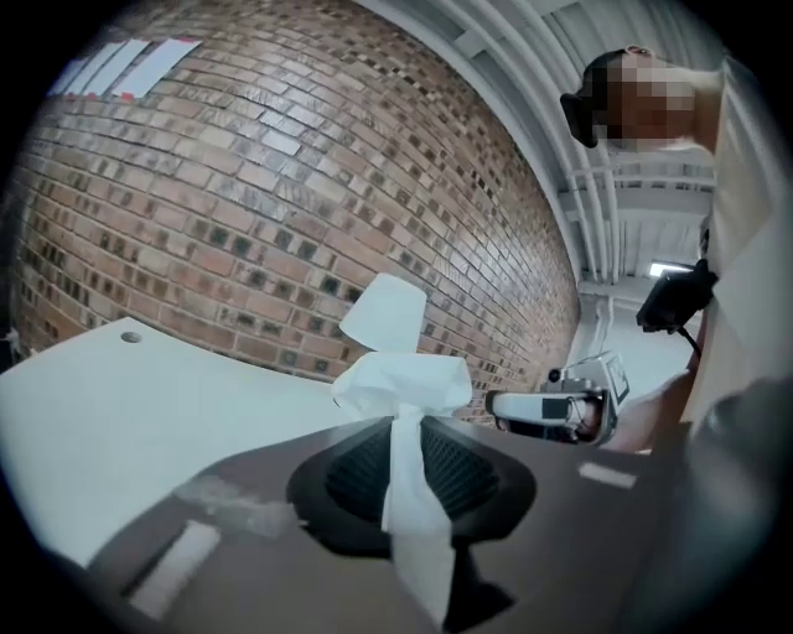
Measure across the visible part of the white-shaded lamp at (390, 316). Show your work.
Real size: about 16.6 cm
Opposite edges: (357, 300), (419, 331)
Size in pixels = sqrt((419 - 357)^2 + (331 - 300)^2) = 69 px
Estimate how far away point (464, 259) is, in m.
0.75
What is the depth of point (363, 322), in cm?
40.7
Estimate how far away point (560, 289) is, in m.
1.54
